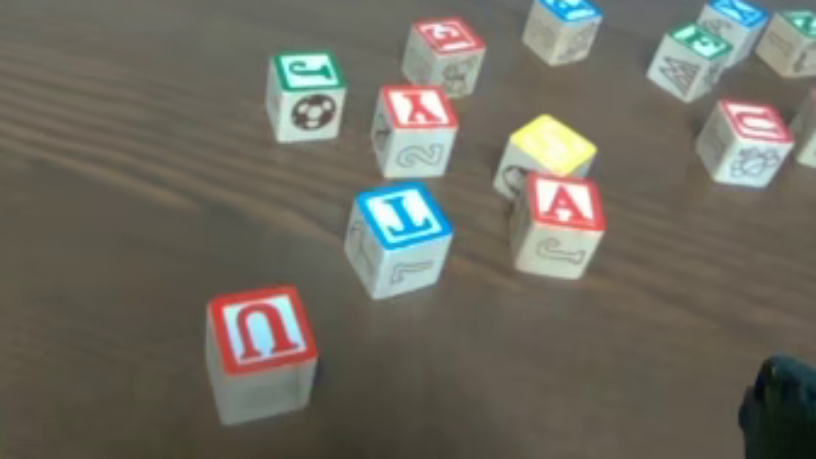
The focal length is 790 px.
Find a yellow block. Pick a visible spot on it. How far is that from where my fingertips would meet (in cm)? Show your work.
Where the fingertips would meet: at (352, 404), depth ≈ 9.5 cm
Yellow block: at (557, 146), depth ≈ 35.2 cm
Forward = object depth − fingertip depth = 35.2 − 9.5 = 25.7 cm
Right of the fingertips ≈ 8.9 cm
Down from the fingertips ≈ -2.4 cm
Total distance = √(forward² + right² + down²) = √(25.7² + 8.9² + (-2.4)²) = 27.3 cm
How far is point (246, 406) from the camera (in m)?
0.258
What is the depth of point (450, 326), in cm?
30.6
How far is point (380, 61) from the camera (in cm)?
43.4
